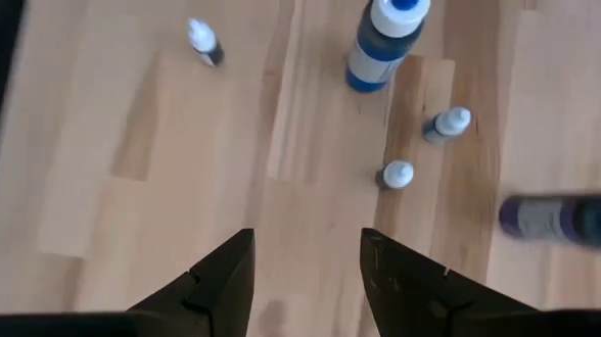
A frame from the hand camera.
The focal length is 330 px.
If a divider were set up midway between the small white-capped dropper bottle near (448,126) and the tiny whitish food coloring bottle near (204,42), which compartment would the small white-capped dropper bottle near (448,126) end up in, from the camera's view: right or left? right
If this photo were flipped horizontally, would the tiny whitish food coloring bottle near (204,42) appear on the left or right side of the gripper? right
